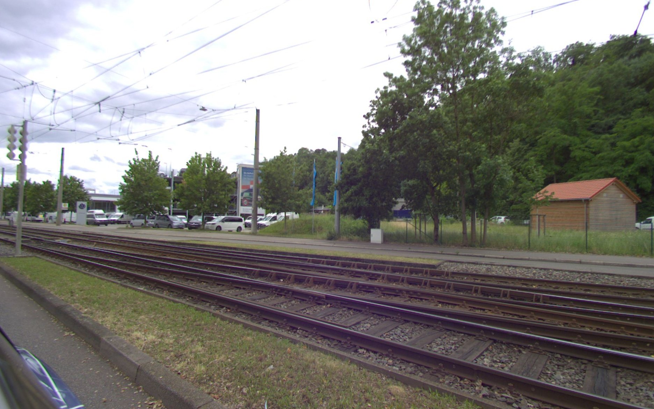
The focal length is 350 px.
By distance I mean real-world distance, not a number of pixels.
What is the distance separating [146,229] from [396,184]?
32439mm

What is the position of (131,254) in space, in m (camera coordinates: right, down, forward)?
(-7.54, 1.86, 13.37)

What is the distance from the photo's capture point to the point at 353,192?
24679 mm

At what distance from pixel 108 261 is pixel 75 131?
11.2m

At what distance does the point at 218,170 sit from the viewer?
3818cm

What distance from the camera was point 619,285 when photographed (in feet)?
29.1

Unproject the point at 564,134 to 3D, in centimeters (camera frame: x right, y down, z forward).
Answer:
(3559, -1015, 5248)

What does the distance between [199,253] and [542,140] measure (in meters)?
49.5

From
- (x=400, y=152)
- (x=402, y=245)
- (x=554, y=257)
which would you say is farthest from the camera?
(x=402, y=245)

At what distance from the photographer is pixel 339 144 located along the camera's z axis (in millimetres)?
26859

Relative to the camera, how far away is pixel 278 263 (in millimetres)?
11553

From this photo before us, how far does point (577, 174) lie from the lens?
1916 inches

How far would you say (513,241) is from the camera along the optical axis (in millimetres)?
20410

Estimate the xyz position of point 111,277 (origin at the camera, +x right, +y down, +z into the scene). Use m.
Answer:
(-5.57, 1.84, 8.99)

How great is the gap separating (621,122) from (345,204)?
4175cm

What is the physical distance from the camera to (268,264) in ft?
38.5

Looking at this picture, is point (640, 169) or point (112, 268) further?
point (640, 169)

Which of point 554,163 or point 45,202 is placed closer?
point 554,163

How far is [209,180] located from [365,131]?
66.5 ft

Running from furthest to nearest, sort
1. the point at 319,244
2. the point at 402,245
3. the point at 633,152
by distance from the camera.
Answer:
the point at 633,152 > the point at 319,244 > the point at 402,245

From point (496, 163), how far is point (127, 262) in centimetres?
1599

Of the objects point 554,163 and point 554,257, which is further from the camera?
point 554,163

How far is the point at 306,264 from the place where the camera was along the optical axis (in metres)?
12.3
